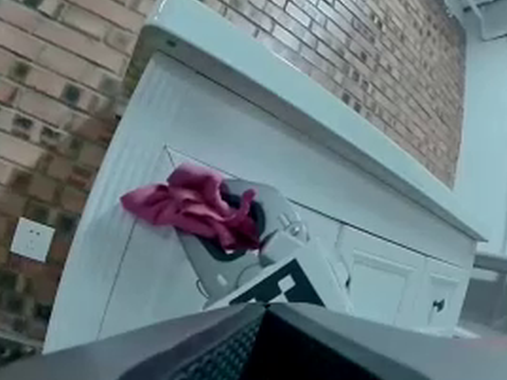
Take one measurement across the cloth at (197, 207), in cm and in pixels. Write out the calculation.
Physical span ≈ 6.1 cm
Opposite edges: (186, 235), (212, 170)
Apparent span = sqrt((212 - 186)^2 + (235 - 170)^2) = 70 px
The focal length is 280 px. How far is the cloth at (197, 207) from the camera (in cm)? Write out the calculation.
Distance = focal length * physical span / apparent span = 280 * 6.1 / 70 = 24.4 cm
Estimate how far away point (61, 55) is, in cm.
60.0
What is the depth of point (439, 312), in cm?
61.3
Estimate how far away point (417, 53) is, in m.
1.419
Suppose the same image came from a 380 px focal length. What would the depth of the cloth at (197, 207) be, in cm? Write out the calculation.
Distance = focal length * physical span / apparent span = 380 * 6.1 / 70 = 33.1 cm
